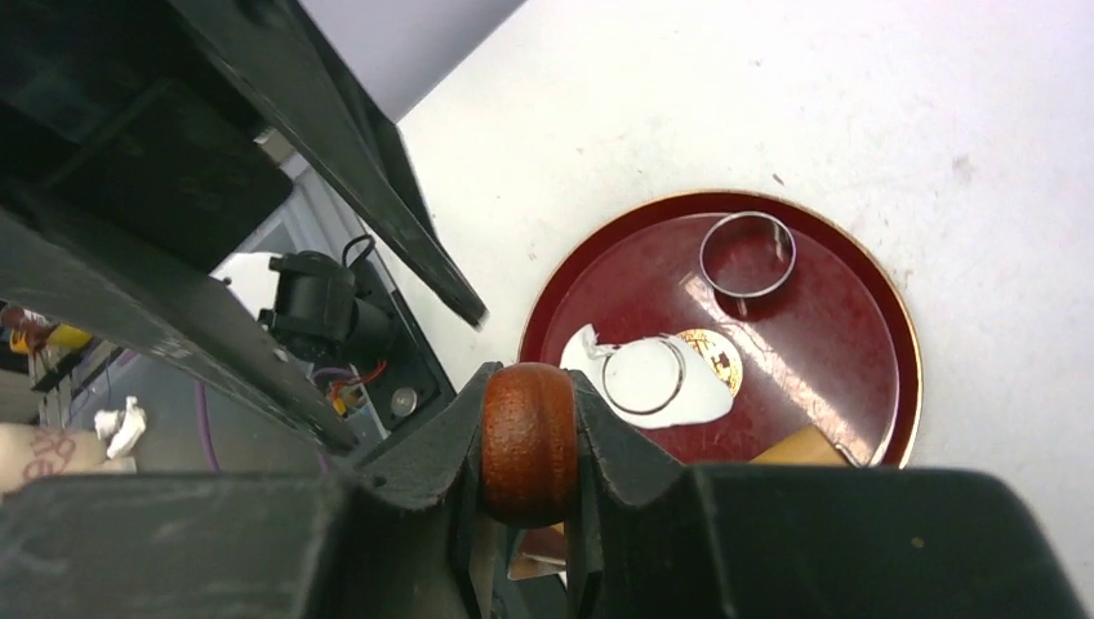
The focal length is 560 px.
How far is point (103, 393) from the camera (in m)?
0.764
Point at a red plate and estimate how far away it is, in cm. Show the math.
Location: (830, 348)
Opposite edges: (528, 323), (913, 330)
Apparent size = sqrt((913 - 528)^2 + (330 - 323)^2) = 385 px
Real size ≈ 29.6 cm
Distance = focal length * real size / apparent size = 560 * 29.6 / 385 = 43.1 cm
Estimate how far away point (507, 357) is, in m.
0.534
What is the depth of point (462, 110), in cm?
66.1
